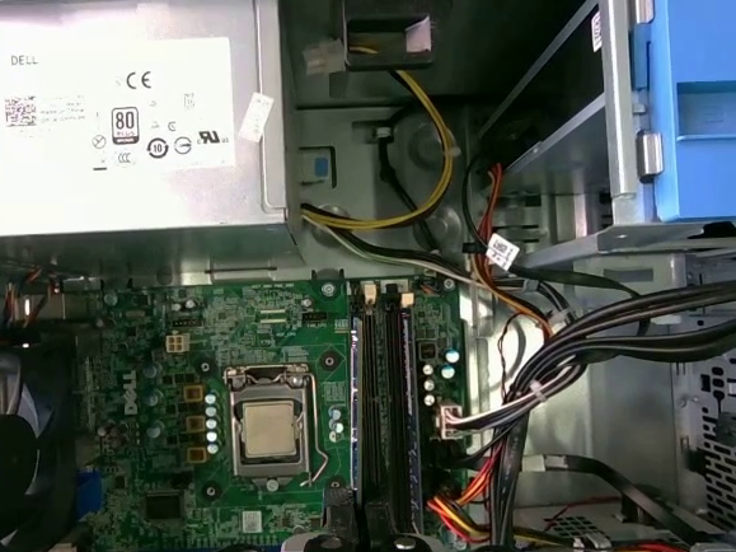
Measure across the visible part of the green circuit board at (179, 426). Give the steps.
Physical size ≈ 16.0 cm
Opposite edges: (84, 431), (351, 419)
Size in pixels = √((351 − 84)² + (431 − 419)²) = 267 px
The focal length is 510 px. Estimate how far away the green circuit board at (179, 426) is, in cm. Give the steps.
Depth = focal length × physical size ÷ size in pixels = 510 × 16.0 ÷ 267 = 30.6 cm
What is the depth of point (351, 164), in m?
0.315
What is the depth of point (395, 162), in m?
0.315
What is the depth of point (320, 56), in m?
0.231
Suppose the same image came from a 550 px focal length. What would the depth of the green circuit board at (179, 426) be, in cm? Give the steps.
Depth = focal length × physical size ÷ size in pixels = 550 × 16.0 ÷ 267 = 33.0 cm
